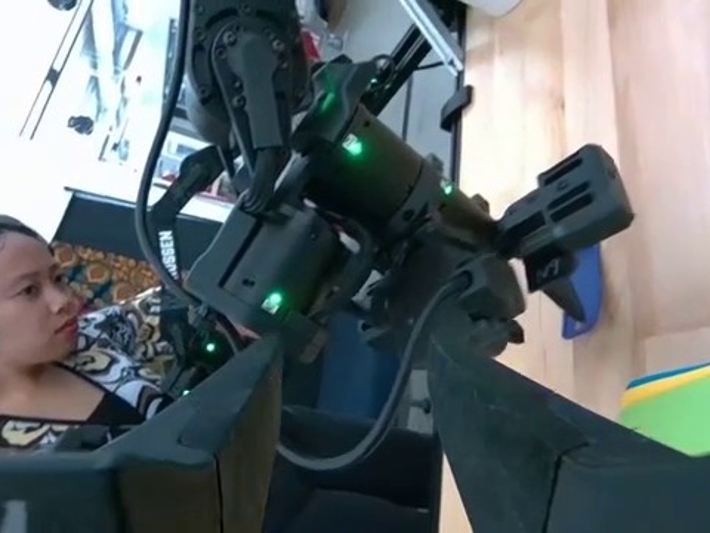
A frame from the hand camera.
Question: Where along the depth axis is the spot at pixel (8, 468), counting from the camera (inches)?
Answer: around 1.3 inches

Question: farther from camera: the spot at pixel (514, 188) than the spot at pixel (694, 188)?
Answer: yep

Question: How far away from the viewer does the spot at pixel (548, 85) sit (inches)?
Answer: around 18.1 inches

